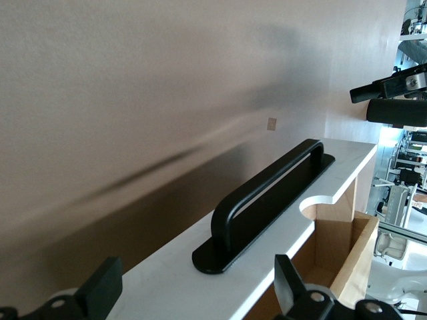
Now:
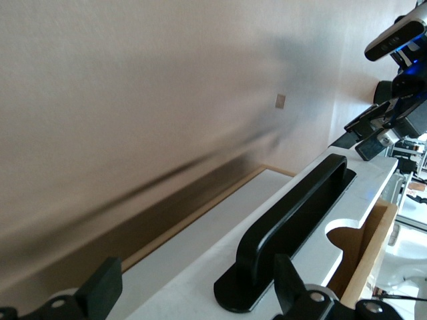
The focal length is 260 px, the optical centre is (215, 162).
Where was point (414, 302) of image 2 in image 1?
[415, 315]
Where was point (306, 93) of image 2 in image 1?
[297, 114]
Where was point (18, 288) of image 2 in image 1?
[41, 293]
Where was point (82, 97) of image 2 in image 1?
[97, 131]
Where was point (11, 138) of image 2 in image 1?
[41, 167]
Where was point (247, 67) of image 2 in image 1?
[238, 96]
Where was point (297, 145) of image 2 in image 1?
hidden
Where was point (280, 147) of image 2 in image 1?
hidden
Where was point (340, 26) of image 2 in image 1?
[326, 53]
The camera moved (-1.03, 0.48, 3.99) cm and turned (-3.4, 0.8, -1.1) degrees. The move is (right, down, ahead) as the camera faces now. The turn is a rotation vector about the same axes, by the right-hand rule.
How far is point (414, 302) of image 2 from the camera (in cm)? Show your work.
Match in image 1: (415, 315)
Lens distortion: small
Without the rotation = (415, 315) rotated by (3.4, -0.8, 1.1) degrees = (400, 297)
Parallax in x = 400 − 414 = -14 px
Pixels from centre = 400 − 215 = 185 px
Depth = (focal length × move right − pixels from centre × move ahead) / parallax = (260 × (-1.03) − 185 × 3.99) / (-14) = (-267.8 − 738.15) / (-14) = -1005.95 / (-14) = 71.9 cm
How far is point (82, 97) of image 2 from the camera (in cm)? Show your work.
Match in image 1: (97, 131)
Lens distortion: small
Without the rotation = (97, 131) rotated by (3.4, -0.8, 1.1) degrees = (92, 113)
Parallax in y = 113 − 97 = 16 px
Pixels from centre = 113 − 162 = -49 px
Depth = (focal length × move down − pixels from centre × move ahead) / parallax = (260 × 0.48 − (-49) × 3.99) / 16 = (124.8 − (-195.51)) / 16 = 320.31 / 16 = 20.0 cm
